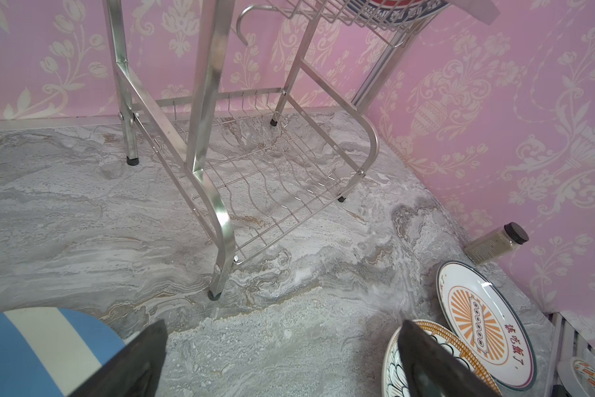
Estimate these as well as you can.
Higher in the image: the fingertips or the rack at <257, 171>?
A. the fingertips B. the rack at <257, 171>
B. the rack at <257, 171>
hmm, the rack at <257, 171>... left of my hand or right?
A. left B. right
A. left
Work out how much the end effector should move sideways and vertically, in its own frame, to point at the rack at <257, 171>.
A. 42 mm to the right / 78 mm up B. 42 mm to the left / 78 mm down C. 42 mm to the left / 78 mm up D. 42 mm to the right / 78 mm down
B. 42 mm to the left / 78 mm down
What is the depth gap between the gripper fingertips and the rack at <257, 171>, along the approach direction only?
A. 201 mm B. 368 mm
B. 368 mm
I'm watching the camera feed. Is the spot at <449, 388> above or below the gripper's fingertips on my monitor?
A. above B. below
B. below
